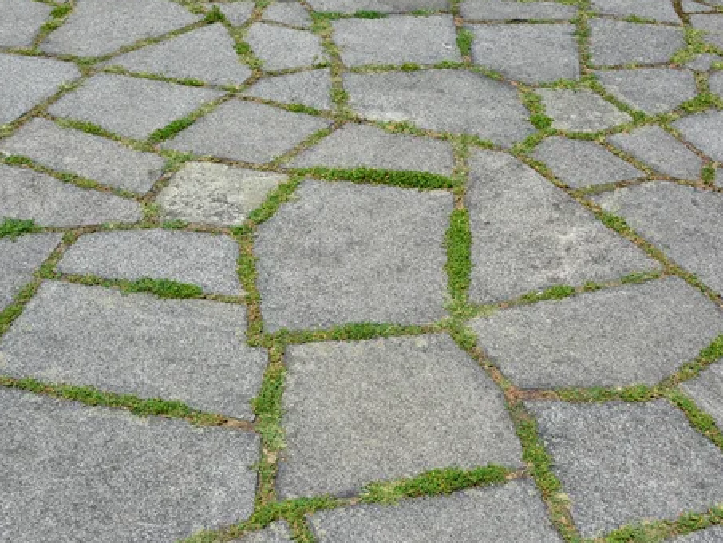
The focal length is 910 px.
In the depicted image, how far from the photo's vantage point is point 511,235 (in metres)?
2.88

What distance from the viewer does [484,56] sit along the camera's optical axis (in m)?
4.01

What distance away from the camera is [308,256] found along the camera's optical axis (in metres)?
2.73

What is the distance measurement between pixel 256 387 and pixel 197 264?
21.9 inches

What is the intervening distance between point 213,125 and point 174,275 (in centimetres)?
94

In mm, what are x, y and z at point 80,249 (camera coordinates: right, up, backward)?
(-839, 65, -2686)

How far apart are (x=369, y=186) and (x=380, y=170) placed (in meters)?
0.09

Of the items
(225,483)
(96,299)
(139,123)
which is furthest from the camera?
(139,123)

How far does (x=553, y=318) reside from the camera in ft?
8.36

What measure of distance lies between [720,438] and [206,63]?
2541mm

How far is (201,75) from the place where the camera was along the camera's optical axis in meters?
3.71

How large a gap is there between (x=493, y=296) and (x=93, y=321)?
1120mm

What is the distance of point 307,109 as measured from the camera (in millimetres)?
3504

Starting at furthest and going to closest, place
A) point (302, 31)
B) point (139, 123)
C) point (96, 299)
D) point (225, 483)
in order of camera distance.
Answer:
point (302, 31) > point (139, 123) > point (96, 299) > point (225, 483)

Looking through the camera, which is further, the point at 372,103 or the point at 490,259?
the point at 372,103

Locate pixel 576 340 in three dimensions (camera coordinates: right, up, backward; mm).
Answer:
(577, -186, -2467)

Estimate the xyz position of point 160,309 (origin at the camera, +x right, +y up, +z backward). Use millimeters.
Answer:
(-555, -103, -2487)

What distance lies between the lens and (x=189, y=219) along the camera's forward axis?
2847 millimetres

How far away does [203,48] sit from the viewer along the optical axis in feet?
12.9

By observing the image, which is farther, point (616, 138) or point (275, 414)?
point (616, 138)

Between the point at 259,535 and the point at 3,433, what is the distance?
0.67m

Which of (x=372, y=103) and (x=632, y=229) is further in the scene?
(x=372, y=103)

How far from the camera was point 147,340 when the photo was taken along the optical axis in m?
2.37
